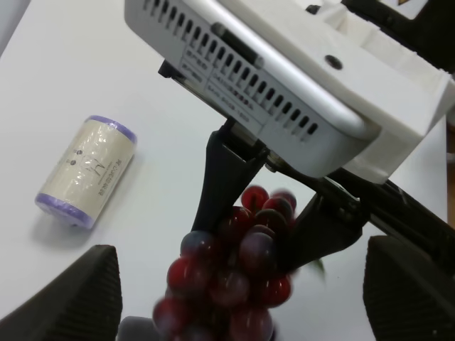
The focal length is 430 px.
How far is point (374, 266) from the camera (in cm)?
11.3
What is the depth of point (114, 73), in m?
0.59
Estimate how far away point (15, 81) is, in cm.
59.1
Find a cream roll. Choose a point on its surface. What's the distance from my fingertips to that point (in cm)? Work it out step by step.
Where the fingertips would meet: pixel (242, 272), depth ≈ 12.0 cm
Cream roll: pixel (86, 170), depth ≈ 46.2 cm
Forward = object depth - fingertip depth = 46.2 - 12.0 = 34.2 cm
Right of the fingertips ≈ -15.6 cm
Down from the fingertips ≈ -2.9 cm
Total distance = √(forward² + right² + down²) = √(34.2² + (-15.6)² + (-2.9)²) = 37.7 cm
